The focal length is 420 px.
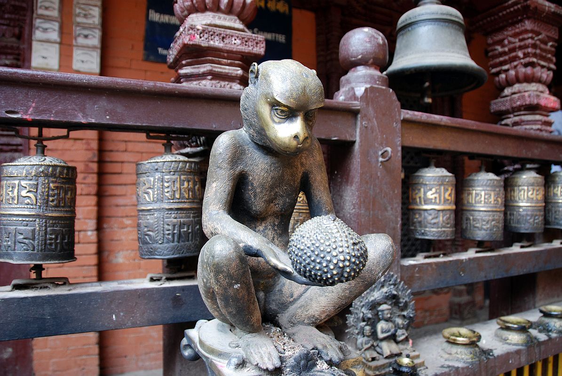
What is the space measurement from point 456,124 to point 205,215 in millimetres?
1564

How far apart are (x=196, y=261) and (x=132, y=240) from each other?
1273mm

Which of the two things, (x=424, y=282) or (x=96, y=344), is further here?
(x=96, y=344)

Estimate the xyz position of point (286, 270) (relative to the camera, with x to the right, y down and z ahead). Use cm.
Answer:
(1, 22, 113)

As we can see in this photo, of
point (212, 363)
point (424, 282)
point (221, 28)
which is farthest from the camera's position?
point (424, 282)

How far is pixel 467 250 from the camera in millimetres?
2637

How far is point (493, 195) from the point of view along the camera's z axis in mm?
2436

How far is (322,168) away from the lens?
4.84 feet

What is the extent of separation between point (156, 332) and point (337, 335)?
173cm

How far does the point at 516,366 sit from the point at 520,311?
3.75 feet

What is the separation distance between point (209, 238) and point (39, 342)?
6.95ft

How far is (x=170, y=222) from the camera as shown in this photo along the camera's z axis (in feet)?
5.45

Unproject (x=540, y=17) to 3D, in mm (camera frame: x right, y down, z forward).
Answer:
(1801, -1185, 2920)

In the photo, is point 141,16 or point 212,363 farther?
point 141,16

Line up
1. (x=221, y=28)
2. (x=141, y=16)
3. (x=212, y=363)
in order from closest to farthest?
(x=212, y=363) < (x=221, y=28) < (x=141, y=16)

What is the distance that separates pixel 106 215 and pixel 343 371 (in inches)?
88.3

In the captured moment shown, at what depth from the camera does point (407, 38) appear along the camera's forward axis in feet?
7.91

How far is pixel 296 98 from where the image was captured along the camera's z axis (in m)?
1.18

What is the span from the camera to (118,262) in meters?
3.00

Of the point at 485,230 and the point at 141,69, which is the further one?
the point at 141,69

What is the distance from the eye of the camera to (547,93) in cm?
300

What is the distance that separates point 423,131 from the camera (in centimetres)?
217

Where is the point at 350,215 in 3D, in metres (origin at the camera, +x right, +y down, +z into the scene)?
(0.33, 0.13, 1.96)
